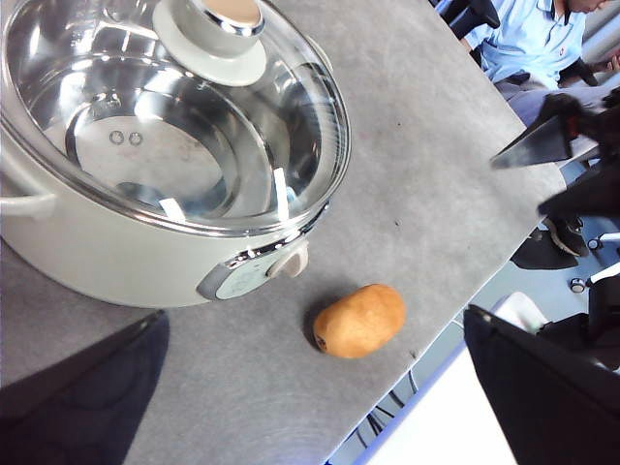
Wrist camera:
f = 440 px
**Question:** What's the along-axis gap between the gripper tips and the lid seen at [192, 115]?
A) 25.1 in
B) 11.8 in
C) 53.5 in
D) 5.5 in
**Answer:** B

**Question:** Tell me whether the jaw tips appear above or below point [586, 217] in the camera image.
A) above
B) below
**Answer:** B

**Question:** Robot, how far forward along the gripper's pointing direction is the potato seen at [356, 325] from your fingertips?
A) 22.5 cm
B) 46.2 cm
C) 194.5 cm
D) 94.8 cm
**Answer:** A

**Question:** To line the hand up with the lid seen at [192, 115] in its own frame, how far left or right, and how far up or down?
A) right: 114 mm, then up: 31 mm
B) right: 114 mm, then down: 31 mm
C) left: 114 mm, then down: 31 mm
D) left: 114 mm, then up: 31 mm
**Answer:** D

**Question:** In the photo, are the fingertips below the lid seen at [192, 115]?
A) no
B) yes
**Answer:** B

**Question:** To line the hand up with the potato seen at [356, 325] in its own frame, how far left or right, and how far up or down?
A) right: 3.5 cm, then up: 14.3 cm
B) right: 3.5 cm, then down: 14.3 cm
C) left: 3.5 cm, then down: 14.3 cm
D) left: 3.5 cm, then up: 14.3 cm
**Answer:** B

